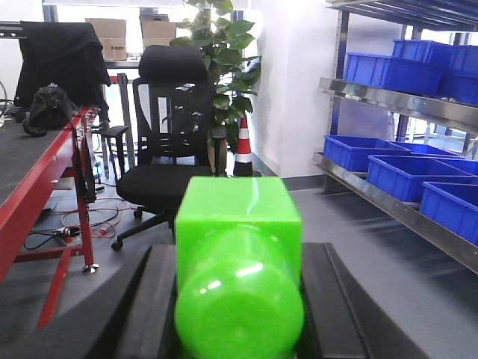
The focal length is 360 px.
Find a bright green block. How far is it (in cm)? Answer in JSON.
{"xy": [239, 261], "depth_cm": 7.7}
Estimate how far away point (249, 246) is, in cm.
8.2
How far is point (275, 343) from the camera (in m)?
0.08
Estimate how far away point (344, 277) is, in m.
0.09
